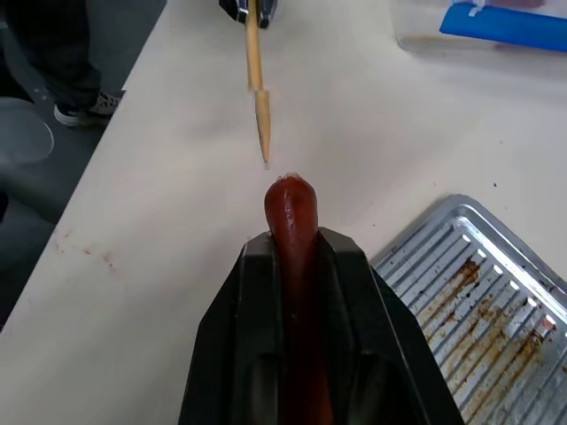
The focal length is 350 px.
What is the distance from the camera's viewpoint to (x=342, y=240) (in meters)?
0.09

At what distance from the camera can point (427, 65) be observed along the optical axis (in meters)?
0.26

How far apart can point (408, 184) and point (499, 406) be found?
0.12m

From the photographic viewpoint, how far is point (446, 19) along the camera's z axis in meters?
0.23

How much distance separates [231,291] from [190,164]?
0.14m

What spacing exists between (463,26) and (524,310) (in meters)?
0.18

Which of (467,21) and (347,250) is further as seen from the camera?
(467,21)

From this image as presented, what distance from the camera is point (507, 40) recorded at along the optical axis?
0.764 ft

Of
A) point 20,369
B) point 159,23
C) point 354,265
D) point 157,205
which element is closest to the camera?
point 354,265

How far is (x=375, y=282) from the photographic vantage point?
7.0 cm

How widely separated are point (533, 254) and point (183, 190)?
19.6 centimetres

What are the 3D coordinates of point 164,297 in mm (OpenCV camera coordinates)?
(-55, 42, 167)

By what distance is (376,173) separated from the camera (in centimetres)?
21.1

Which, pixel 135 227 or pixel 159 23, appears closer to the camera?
pixel 135 227

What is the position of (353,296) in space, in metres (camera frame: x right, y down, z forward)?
(0.014, 0.016, 0.066)

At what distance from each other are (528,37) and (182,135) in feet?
0.79

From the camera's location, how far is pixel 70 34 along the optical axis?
0.86 metres

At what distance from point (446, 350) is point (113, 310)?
0.523 feet

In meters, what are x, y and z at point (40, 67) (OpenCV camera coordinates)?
(-0.609, -0.369, 0.877)

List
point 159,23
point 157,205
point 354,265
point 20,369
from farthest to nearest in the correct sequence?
point 159,23 → point 157,205 → point 20,369 → point 354,265

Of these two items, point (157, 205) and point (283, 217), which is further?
point (157, 205)

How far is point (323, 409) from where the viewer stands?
0.248 ft

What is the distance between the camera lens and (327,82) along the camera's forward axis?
23.8 cm
